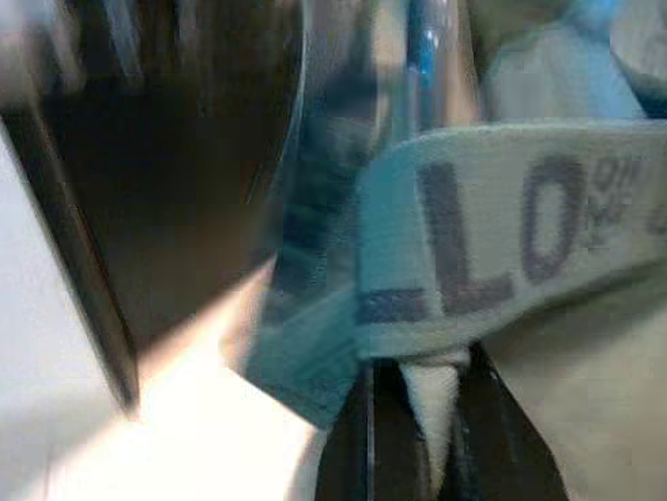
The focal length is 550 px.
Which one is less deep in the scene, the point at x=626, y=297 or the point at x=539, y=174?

point at x=539, y=174

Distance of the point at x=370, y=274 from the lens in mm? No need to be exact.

73

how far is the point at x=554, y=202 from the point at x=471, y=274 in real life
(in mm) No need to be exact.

18

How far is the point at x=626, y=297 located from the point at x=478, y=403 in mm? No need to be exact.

45

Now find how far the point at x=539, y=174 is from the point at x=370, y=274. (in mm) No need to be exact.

29

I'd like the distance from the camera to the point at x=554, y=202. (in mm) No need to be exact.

81

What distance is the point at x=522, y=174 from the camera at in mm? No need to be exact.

76

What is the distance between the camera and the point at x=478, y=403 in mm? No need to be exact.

74

